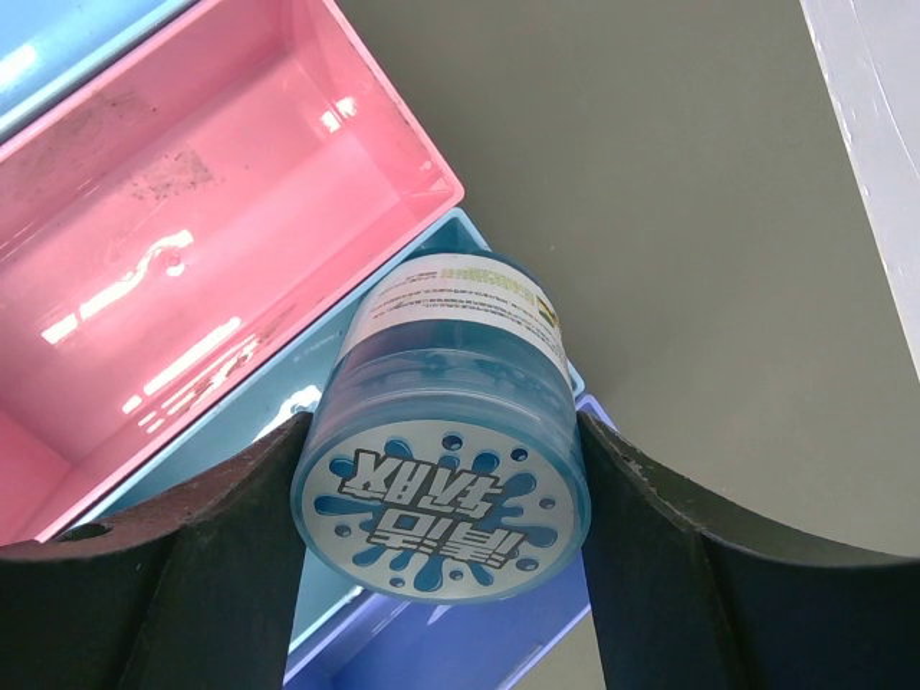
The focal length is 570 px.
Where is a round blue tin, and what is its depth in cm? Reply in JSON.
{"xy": [442, 433], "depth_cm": 10.6}
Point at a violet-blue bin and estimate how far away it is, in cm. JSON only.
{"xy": [433, 649], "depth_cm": 23.5}
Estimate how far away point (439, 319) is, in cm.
12.7
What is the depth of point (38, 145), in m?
0.131
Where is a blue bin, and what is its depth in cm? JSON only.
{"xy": [187, 457], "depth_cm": 21.7}
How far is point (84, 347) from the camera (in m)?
0.197
